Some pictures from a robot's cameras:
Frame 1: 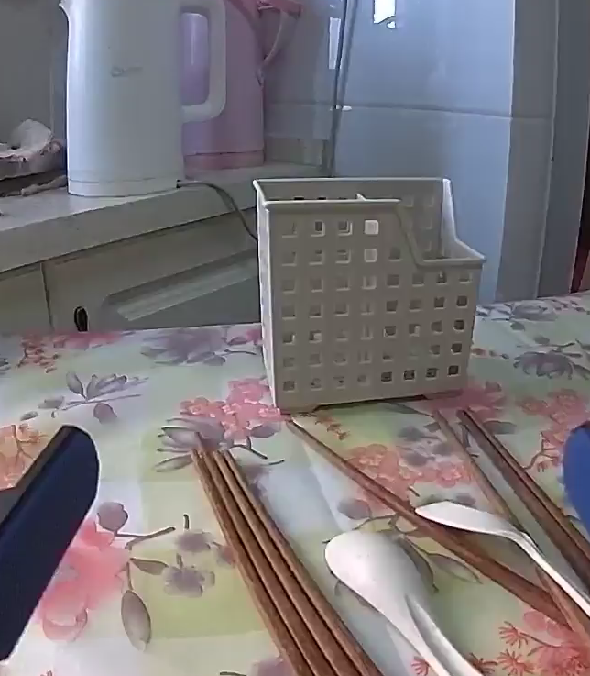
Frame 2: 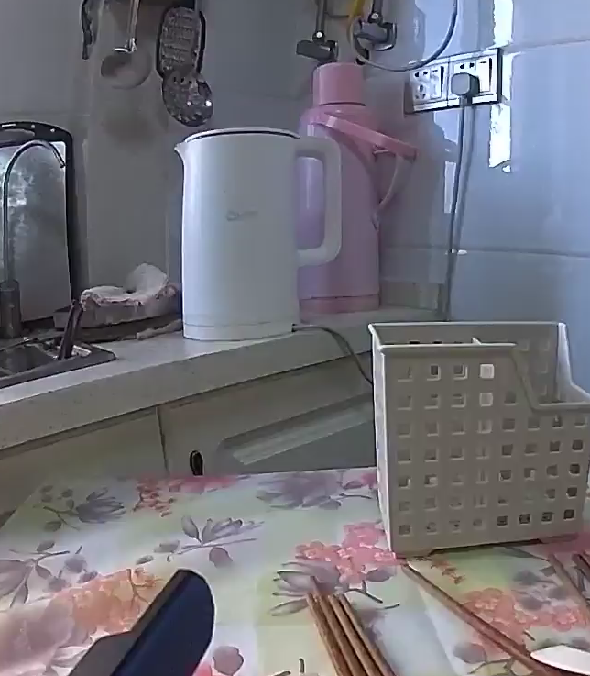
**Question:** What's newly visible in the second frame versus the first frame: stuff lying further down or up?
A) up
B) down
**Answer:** A)

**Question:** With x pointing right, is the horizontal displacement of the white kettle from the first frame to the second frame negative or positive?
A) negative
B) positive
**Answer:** B)

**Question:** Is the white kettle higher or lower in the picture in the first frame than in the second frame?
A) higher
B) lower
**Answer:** A)

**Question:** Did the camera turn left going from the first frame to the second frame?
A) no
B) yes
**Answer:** B)

